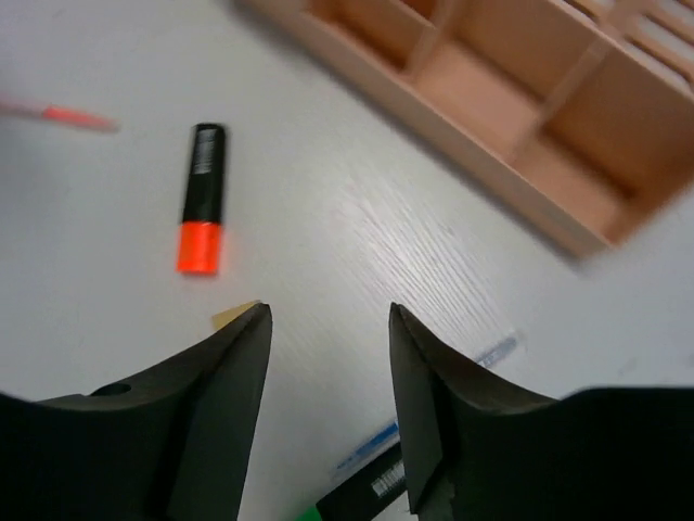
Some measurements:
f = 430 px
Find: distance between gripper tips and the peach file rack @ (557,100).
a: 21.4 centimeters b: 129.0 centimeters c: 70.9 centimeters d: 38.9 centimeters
a: 21.4 centimeters
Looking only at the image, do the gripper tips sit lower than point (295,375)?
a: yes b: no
b: no
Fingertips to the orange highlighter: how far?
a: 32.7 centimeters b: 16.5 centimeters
b: 16.5 centimeters
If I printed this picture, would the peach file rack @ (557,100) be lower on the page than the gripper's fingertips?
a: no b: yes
a: no
